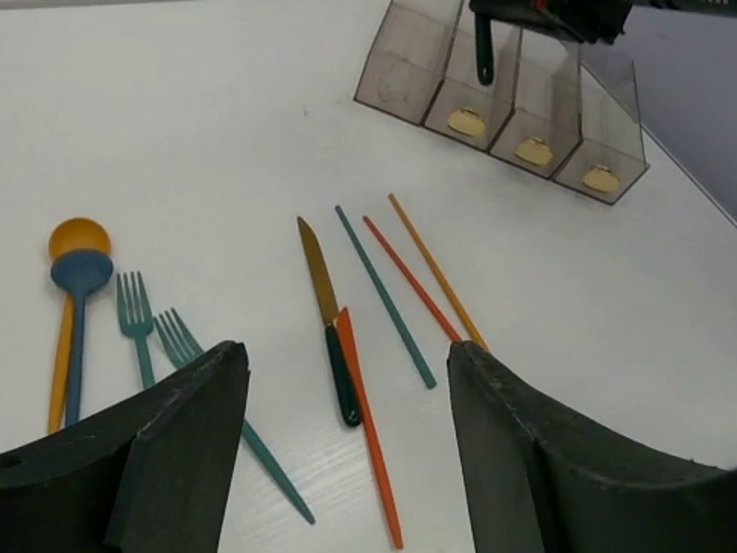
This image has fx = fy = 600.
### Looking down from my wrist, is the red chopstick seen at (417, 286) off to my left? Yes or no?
no

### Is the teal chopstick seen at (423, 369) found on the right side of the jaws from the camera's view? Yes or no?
yes

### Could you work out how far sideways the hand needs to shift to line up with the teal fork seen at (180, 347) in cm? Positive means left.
12.8

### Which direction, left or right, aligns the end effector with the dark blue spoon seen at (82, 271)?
left

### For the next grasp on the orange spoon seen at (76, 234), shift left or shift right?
left

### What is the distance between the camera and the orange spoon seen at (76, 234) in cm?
43.6

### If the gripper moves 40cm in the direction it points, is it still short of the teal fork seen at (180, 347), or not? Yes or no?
no

